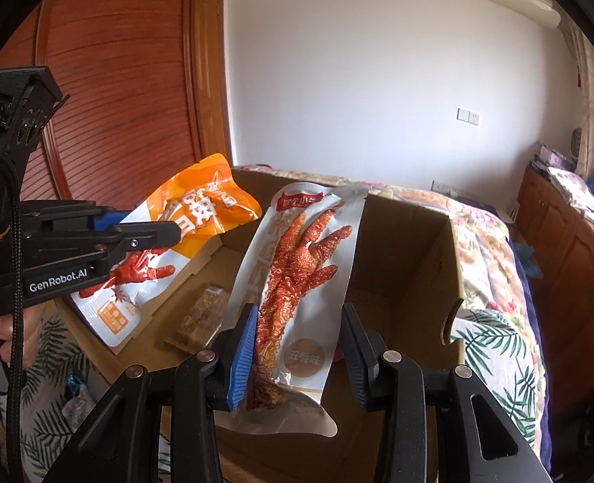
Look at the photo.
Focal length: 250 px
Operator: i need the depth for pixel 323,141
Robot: Roughly 1.815 metres
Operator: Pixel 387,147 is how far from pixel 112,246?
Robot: Roughly 1.857 metres
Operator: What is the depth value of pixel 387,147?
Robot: Roughly 1.643 metres
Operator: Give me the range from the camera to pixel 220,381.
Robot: Roughly 0.067 metres
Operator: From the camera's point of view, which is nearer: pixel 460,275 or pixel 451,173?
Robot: Pixel 460,275
